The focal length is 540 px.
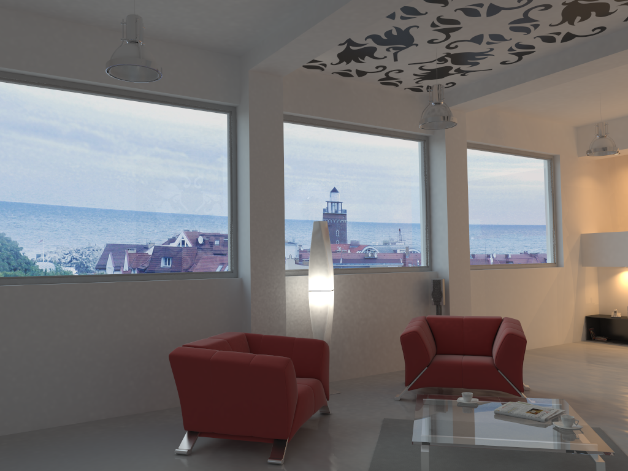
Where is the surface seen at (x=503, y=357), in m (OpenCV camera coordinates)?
(1.74, 1.12, 4.98)

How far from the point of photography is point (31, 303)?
4528 millimetres

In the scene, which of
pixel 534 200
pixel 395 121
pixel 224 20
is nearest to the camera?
pixel 224 20

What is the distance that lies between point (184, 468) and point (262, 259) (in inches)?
91.1

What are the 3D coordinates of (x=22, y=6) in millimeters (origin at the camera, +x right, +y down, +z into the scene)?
(-2403, -1892, 4492)

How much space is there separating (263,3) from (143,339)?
314 cm

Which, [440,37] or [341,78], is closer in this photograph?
[440,37]

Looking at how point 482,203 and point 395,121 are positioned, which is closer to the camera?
point 395,121

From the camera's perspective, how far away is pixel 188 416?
13.0 feet

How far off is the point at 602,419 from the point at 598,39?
3.57m

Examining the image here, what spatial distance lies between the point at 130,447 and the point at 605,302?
796 cm

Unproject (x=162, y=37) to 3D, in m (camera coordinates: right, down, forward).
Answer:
(-1.43, -1.88, 5.14)

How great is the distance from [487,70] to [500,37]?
3.03 feet

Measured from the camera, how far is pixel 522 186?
329 inches

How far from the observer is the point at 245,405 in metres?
3.85

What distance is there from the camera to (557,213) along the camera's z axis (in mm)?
8720

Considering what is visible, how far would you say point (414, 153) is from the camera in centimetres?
716

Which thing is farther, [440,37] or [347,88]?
[347,88]

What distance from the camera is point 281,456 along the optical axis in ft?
12.1

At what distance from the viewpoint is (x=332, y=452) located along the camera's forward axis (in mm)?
3877

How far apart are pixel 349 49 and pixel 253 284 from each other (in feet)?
8.41

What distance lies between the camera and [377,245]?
6742 mm

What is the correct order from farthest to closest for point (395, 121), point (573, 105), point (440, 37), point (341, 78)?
point (573, 105) → point (395, 121) → point (341, 78) → point (440, 37)
